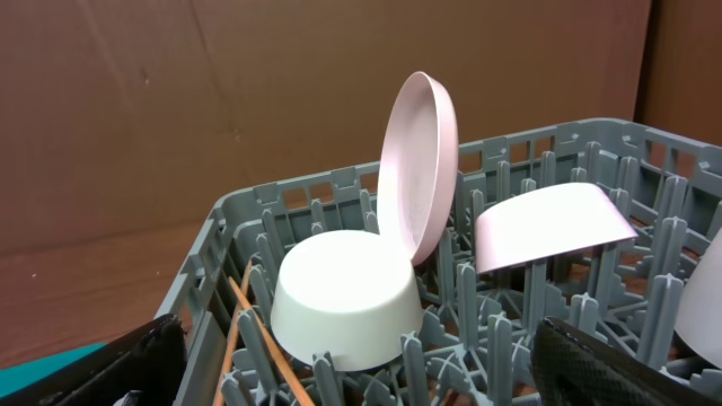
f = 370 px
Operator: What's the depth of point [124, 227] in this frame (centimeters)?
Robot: Somewhere near 63.8 cm.
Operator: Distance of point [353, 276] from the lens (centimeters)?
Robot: I'd say 25.8 cm.
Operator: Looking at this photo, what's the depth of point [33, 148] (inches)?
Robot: Close to 22.5 in.
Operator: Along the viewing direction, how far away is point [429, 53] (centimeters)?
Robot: It's about 55.4 cm away.
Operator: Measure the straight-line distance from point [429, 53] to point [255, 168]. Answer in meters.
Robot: It comes to 0.331 m.
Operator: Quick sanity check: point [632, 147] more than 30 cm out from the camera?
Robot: yes
